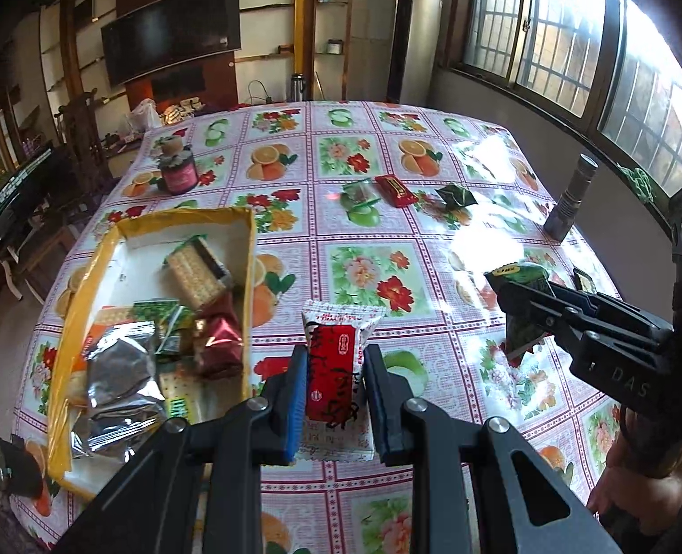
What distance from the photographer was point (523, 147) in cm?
104.6

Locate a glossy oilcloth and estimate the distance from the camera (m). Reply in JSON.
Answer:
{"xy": [373, 277], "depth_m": 0.270}

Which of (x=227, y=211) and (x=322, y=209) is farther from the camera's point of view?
(x=322, y=209)

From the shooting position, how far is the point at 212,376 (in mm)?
163

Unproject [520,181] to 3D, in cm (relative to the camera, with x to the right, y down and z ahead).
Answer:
(34.3, -18.4, 41.8)

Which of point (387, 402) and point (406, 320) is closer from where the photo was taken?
point (387, 402)

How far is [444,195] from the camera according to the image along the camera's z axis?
0.354m

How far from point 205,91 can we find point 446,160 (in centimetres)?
230.8

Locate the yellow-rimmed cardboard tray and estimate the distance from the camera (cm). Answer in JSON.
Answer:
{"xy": [249, 268], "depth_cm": 21.7}

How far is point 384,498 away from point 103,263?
348 millimetres

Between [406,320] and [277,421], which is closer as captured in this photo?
[277,421]

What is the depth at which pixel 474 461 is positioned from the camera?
0.062 m

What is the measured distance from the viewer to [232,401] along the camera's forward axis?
17.1 cm

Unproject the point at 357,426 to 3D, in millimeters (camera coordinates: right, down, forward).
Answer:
(7, 60, 97)

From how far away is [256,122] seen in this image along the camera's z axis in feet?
1.468

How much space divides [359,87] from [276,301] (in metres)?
2.242

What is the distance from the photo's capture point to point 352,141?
41.7 cm

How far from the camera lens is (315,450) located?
0.095m

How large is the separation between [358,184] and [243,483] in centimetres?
34.0
